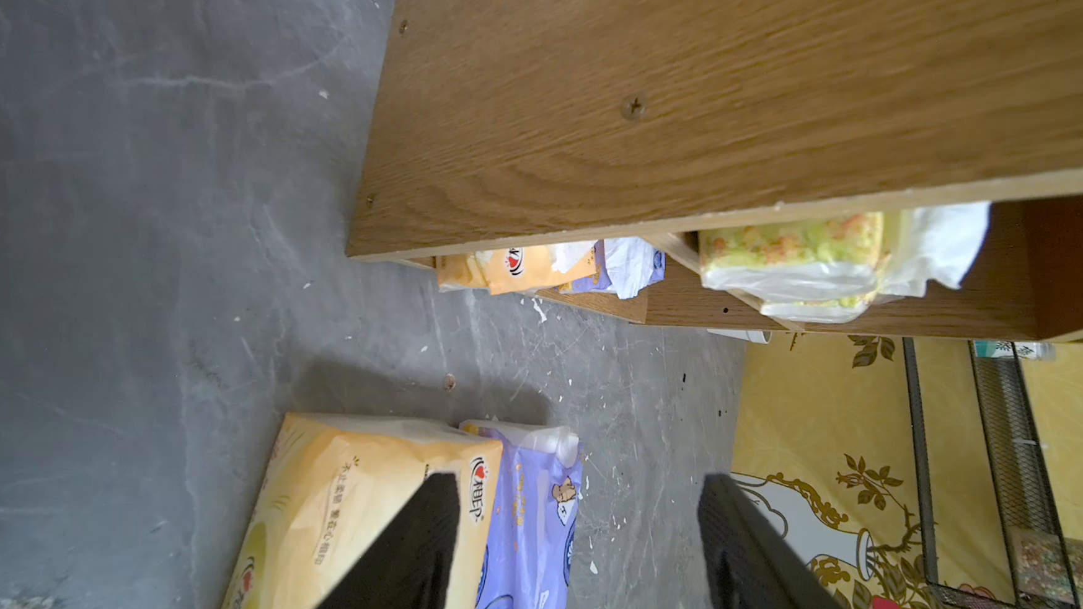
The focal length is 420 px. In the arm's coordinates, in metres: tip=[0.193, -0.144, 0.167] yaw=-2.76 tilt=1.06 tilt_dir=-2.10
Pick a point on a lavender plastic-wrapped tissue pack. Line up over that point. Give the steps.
Lavender plastic-wrapped tissue pack: pixel (529, 542)
Going straight down, the gripper lands at: (279, 403)
Error right in the image ≈ 0.113 m
Error up in the image ≈ -0.089 m
Image right, in the arm's axes = (cos(yaw), sin(yaw)) = (cos(-2.76), sin(-2.76)) = (-0.928, -0.372)
Image up, in the arm's axes = (-sin(yaw), cos(yaw)) = (0.372, -0.928)
Move = error right × image right + error up × image up = 0.113 × (-0.928, -0.372) + (-0.089) × (0.372, -0.928) = (-0.138, 0.041) m
New position = tip + move = (0.193, -0.144) + (-0.138, 0.041) = (0.055, -0.103) m
Distance to move = √((-0.138)² + 0.041²) = 0.144 m
Lined up already (within 0.02 m)? 0.144 ≥ 0.02, so no
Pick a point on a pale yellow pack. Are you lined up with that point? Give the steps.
Pale yellow pack: pixel (348, 467)
Going straight down, the gripper lands at: (279, 403)
Error right in the image ≈ 0.007 m
Error up in the image ≈ -0.019 m
Image right, in the arm's axes = (cos(yaw), sin(yaw)) = (cos(-2.76), sin(-2.76)) = (-0.928, -0.372)
Image up, in the arm's axes = (-sin(yaw), cos(yaw)) = (0.372, -0.928)
Move = error right × image right + error up × image up = 0.007 × (-0.928, -0.372) + (-0.019) × (0.372, -0.928) = (-0.014, 0.015) m
New position = tip + move = (0.193, -0.144) + (-0.014, 0.015) = (0.179, -0.129) m
Distance to move = √((-0.014)² + 0.015²) = 0.021 m
Lined up (within 0.02 m)? 0.021 ≥ 0.02, so no
